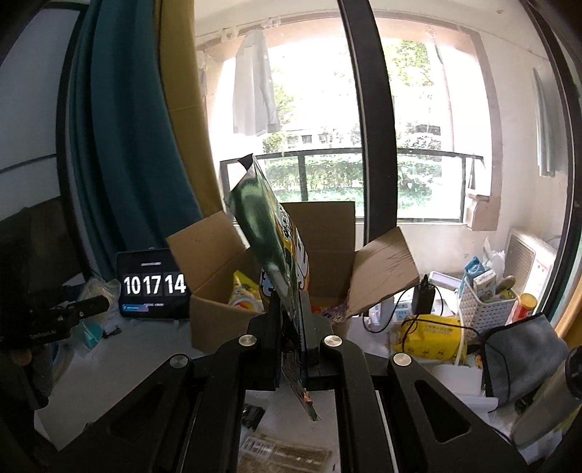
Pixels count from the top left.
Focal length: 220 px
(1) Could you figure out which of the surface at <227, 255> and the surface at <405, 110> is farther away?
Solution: The surface at <405, 110>.
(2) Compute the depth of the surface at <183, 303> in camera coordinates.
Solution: 48.5 centimeters.
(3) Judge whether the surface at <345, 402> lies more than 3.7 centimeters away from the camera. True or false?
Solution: True.
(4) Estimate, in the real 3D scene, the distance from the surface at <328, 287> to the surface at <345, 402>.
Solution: 49.9 centimeters.
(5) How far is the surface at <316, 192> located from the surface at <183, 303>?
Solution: 162.2 centimeters.
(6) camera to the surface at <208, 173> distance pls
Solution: 46.4 centimeters.
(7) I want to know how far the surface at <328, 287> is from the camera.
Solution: 53.4 centimeters.
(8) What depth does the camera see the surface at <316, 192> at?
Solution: 192.2 centimeters.
